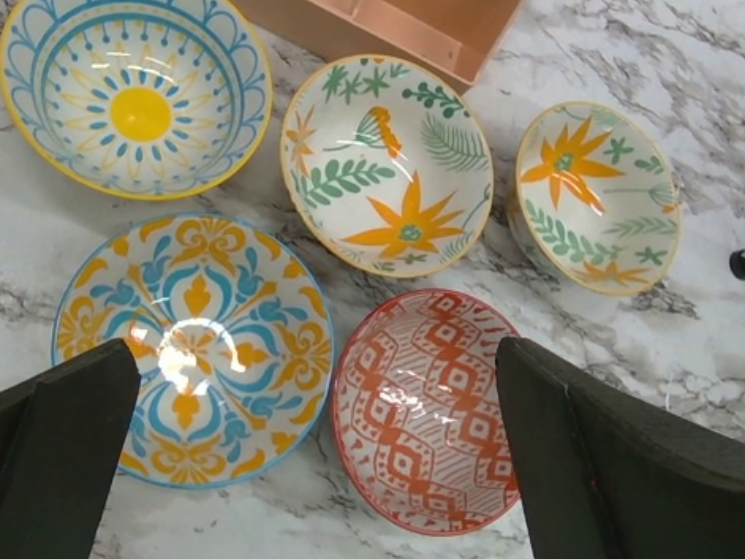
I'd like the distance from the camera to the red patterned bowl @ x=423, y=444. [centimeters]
34.2 centimeters
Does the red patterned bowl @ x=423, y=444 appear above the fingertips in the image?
nope
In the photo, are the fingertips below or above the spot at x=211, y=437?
above
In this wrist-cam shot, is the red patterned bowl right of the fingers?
yep
